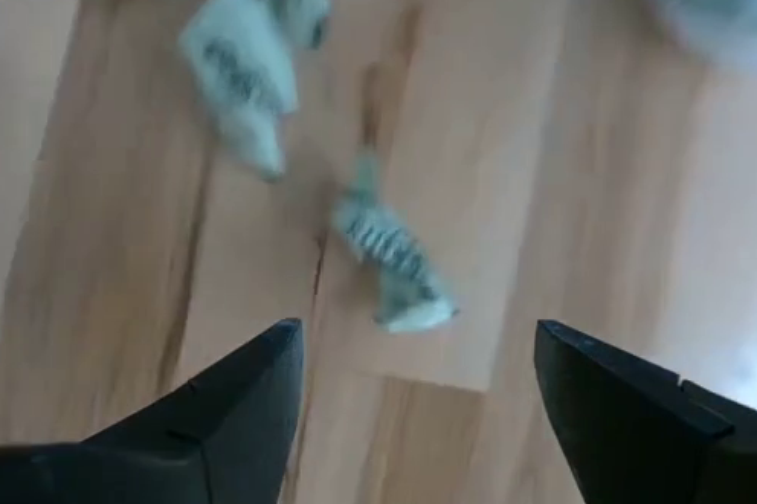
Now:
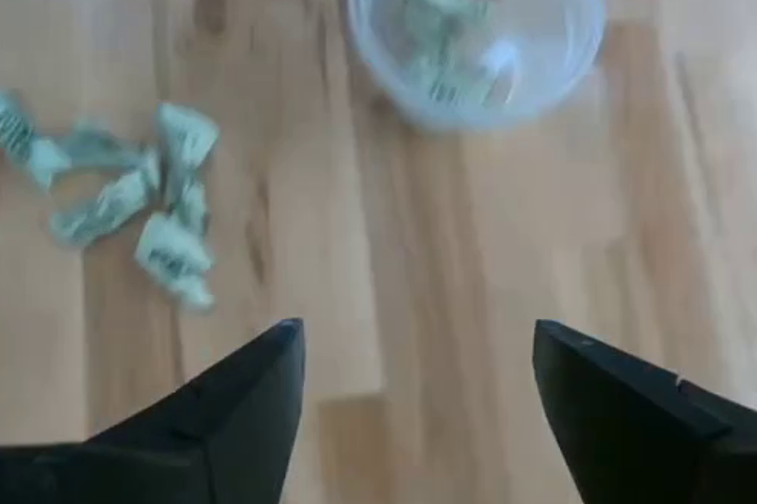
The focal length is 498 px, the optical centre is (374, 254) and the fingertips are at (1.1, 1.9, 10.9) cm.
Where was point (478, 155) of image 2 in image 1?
[723, 99]
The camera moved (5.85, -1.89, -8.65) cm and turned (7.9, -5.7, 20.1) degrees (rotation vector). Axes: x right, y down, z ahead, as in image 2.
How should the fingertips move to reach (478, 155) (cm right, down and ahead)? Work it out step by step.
In image 1: (723, 99)
Lens distortion: small
Corrected for the turn = (723, 99) rotated by (-7.9, 5.7, -20.1) degrees = (715, 43)
Shift in x = 715 - 478 = 237 px
Pixels from centre = 715 - 374 = 341 px
Depth = (focal length * move right - pixels from centre * move ahead) / shift = (498 * 5.85 - 341 * (-8.65)) / 237 = (2913.3 - (-2949.65)) / 237 = 5862.95 / 237 = 24.7 cm
Right of the camera = (x - centre x) * depth / focal length = (478 - 374) * 24.7 / 498 = 5.2 cm
Down from the camera = (y - centre y) * depth / focal length = (155 - 254) * 24.7 / 498 = -4.9 cm
From the fingertips = (right, down, depth) - fingertips = (5.2, -4.9, 24.7) - (1.1, 1.9, 10.9) = (4.1, -6.8, 13.8) cm
Between the fingers? no
